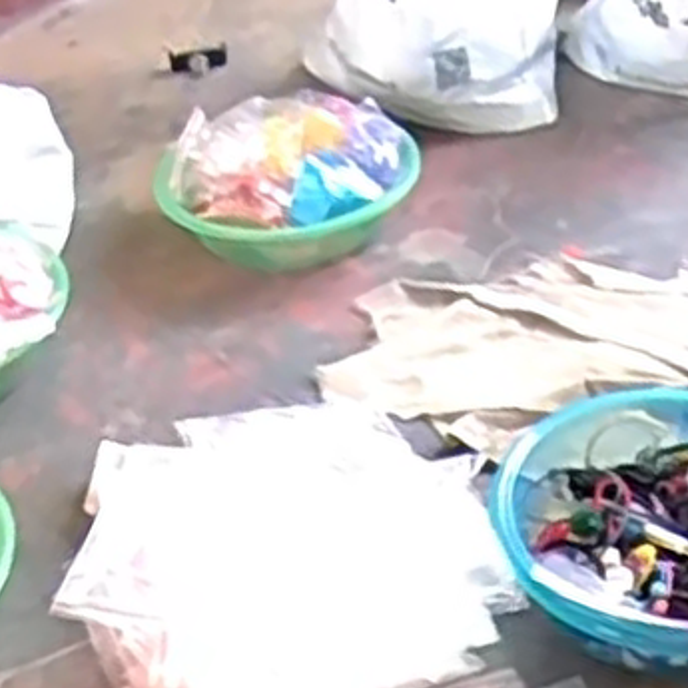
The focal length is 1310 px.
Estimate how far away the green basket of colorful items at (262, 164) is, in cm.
122.5
